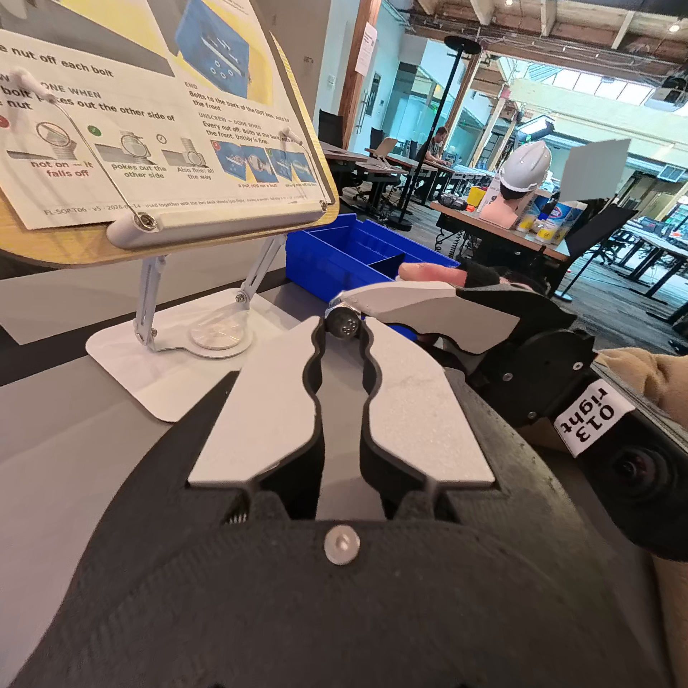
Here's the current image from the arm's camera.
<question>When you look at this photo, can you tell me which of the two, the spot at pixel column 626, row 114 or the spot at pixel column 3, row 596, is positioned farther away from the camera that took it? Tell me briefly.</question>
<answer>The spot at pixel column 626, row 114, I'd say.</answer>
<question>What's the distance from my viewpoint to the spot at pixel column 35, row 635 in cm? Tell me briefly.</question>
<answer>About 15.9 centimetres from the camera.</answer>
<question>The spot at pixel column 120, row 144 is it farther from camera than the spot at pixel column 635, row 283? Write 1 for yes and 0 for no.</question>
<answer>0</answer>
<question>Please tell me the depth of the spot at pixel column 237, row 491 as seen from the camera. Use cm. Tell me briefly.</question>
<answer>It's about 6.1 centimetres away.</answer>
<question>Need depth of the spot at pixel column 492, row 457 from the camera. Use cm. Tell me briefly.</question>
<answer>I'd estimate 6.7 centimetres.</answer>
